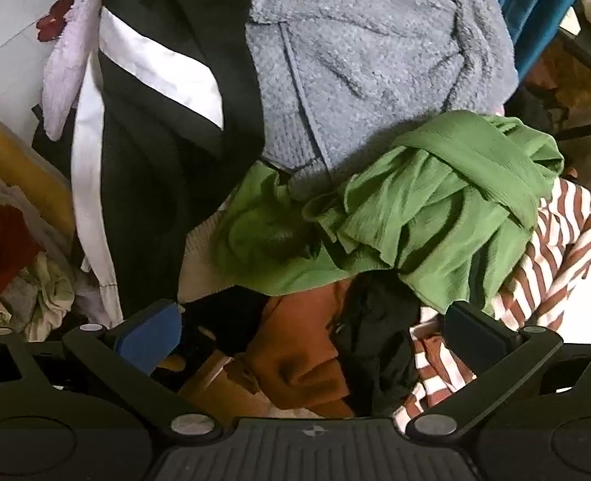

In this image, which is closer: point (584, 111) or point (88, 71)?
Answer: Point (88, 71)
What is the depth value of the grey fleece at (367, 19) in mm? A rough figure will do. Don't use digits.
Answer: Three hundred thirty-four millimetres
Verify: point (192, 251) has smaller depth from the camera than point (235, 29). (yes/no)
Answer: No
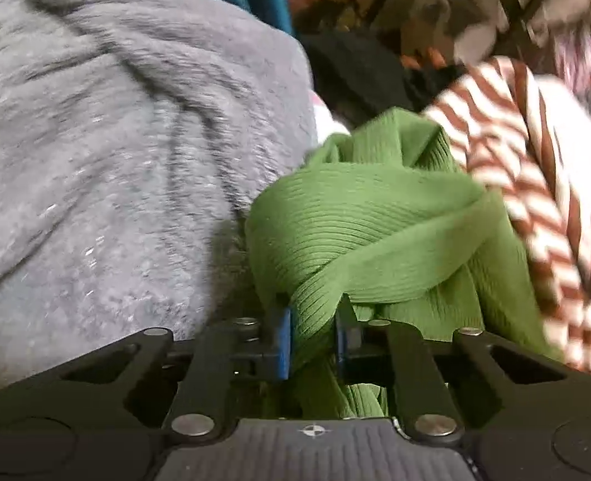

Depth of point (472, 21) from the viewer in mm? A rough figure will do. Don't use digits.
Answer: Seven hundred ninety-five millimetres
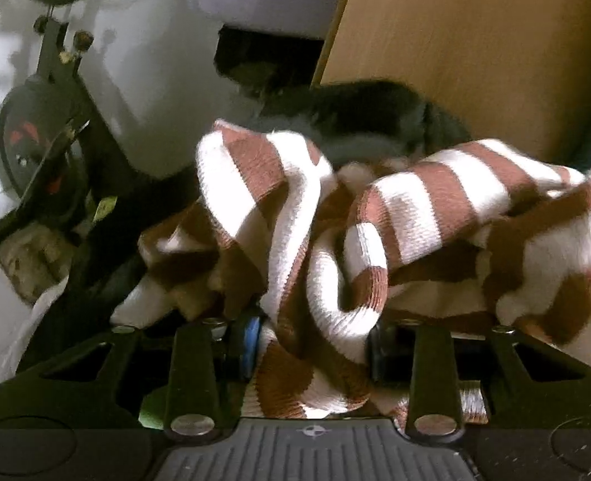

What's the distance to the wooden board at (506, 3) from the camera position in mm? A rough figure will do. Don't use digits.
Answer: Two hundred seventy-five millimetres
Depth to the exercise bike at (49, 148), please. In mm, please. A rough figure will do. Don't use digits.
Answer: Nine hundred twenty-eight millimetres
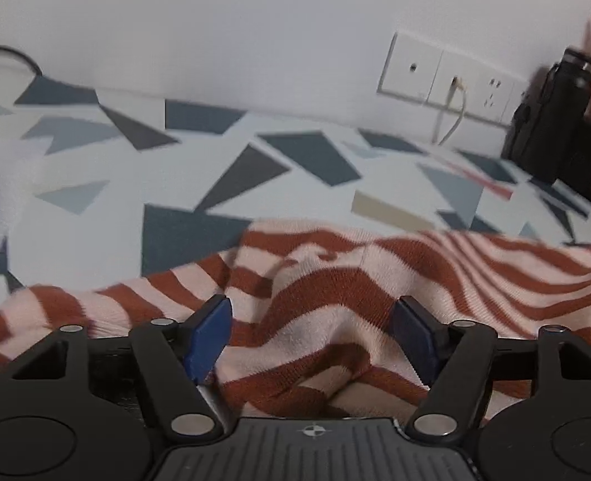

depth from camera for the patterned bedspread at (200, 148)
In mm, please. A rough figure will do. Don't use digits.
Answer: Three hundred seventy-four millimetres
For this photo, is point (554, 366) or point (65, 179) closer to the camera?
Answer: Point (554, 366)
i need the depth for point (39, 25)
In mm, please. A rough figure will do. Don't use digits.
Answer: Three hundred ninety millimetres
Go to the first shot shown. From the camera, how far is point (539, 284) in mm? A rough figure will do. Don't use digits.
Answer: Four hundred sixty-seven millimetres
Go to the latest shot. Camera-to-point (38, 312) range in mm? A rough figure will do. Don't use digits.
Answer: One hundred forty-two millimetres
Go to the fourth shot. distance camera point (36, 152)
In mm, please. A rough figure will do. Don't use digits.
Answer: Two hundred eighty-eight millimetres
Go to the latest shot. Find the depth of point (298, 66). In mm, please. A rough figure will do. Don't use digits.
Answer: Five hundred six millimetres
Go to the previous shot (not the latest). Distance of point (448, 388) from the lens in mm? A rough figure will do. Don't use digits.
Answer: Sixty-nine millimetres
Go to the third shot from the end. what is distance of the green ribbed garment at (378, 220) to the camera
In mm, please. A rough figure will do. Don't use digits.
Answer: One hundred sixty-one millimetres
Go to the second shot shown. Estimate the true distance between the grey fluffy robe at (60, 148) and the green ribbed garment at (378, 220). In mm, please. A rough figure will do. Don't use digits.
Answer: One hundred fifty-one millimetres
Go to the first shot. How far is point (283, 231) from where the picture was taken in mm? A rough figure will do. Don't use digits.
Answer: Four hundred eight millimetres
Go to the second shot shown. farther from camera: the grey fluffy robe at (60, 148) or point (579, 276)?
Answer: Point (579, 276)
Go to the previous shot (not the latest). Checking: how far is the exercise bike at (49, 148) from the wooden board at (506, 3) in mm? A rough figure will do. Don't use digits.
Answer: One thousand forty-six millimetres
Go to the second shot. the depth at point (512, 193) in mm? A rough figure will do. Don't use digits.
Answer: Two hundred eighty-one millimetres
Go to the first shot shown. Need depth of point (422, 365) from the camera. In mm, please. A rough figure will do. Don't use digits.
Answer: Four hundred twenty-three millimetres
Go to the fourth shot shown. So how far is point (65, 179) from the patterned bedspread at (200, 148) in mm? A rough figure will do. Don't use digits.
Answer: One hundred forty millimetres
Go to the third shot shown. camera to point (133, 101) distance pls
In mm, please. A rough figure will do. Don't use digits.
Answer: One thousand two hundred three millimetres
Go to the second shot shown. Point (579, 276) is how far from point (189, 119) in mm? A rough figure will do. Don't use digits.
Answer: Three hundred forty-five millimetres
